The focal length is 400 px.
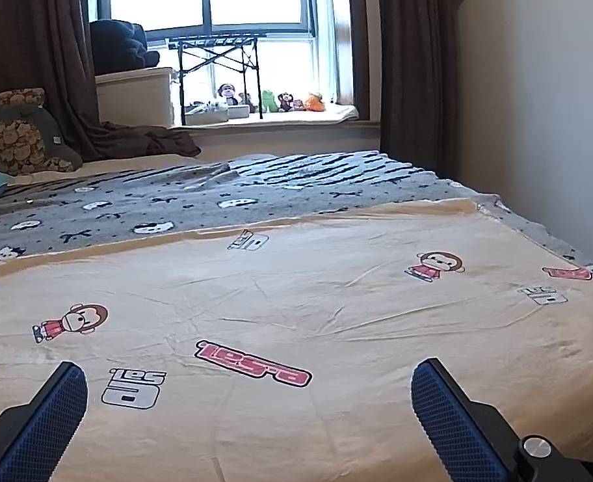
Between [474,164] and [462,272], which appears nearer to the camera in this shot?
[462,272]

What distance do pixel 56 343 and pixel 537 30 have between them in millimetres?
1957

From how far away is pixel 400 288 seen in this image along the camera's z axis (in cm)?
59.3

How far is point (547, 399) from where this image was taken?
353mm

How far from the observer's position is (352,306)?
550mm

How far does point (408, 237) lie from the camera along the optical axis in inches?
30.83

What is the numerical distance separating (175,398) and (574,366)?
1.541 feet

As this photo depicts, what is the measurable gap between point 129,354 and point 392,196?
756 mm

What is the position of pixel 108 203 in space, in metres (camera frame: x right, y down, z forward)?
(-0.531, -0.111, 1.051)

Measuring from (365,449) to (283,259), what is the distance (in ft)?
1.349

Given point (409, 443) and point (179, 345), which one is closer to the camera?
point (409, 443)

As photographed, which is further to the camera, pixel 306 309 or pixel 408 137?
pixel 408 137

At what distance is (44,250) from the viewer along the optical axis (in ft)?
2.436

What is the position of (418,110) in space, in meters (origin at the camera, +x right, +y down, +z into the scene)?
(0.616, -0.646, 1.859)

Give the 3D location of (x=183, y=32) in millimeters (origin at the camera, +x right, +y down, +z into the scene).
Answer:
(-685, -1336, 2238)

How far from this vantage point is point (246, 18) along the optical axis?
2.345m

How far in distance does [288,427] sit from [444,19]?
2.070 m

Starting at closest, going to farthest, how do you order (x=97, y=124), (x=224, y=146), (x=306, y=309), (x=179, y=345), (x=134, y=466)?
(x=134, y=466) → (x=179, y=345) → (x=306, y=309) → (x=97, y=124) → (x=224, y=146)

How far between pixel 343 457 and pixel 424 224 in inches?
24.39

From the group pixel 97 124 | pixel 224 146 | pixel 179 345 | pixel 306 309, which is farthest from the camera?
pixel 224 146

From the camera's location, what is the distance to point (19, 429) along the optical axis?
0.067 metres

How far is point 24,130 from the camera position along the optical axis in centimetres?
142.8

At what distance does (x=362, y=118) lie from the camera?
1993 millimetres
